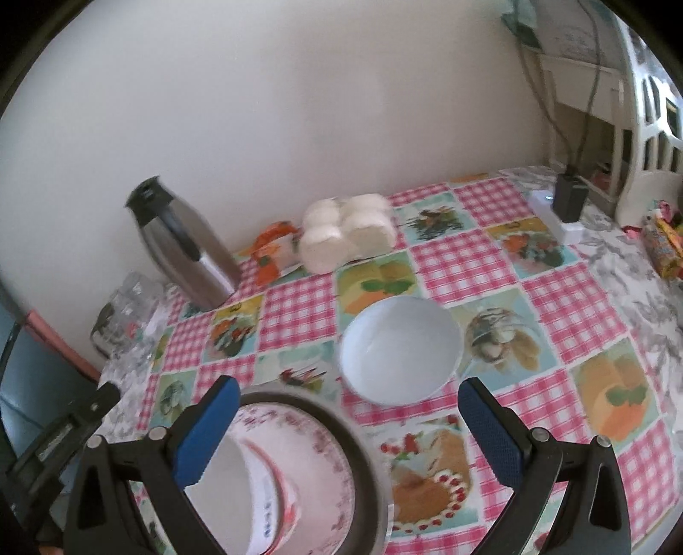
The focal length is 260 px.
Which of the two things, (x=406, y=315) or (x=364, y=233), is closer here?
(x=406, y=315)

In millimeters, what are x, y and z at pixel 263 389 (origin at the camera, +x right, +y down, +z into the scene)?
(-85, 91, 248)

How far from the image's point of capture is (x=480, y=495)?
0.531 ft

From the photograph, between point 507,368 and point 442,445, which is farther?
point 507,368

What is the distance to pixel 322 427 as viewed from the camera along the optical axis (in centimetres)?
20.9

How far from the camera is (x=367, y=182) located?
514 millimetres

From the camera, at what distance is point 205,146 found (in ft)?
1.361

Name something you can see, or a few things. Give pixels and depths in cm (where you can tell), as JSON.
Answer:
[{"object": "grey metal plate", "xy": [367, 461], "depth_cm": 17.6}, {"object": "table", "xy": [465, 265], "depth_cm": 32.7}, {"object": "floral-rimmed plate", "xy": [316, 448], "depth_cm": 21.2}, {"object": "white bowl", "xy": [401, 346], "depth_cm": 26.1}, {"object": "red band", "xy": [287, 499]}]

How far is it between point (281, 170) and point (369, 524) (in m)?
0.573

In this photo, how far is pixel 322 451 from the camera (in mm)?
208

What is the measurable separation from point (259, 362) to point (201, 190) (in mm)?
414

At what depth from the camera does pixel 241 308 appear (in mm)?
435

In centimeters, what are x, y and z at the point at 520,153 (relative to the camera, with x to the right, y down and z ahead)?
(41.0, -34.7, 44.5)

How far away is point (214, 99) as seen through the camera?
347mm

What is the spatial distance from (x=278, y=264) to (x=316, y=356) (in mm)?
181

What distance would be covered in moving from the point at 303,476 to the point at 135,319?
569 mm

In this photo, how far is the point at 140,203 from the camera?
31.1 centimetres

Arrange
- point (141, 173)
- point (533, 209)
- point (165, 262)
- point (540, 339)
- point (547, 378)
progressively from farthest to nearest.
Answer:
point (141, 173) > point (165, 262) > point (533, 209) > point (540, 339) > point (547, 378)
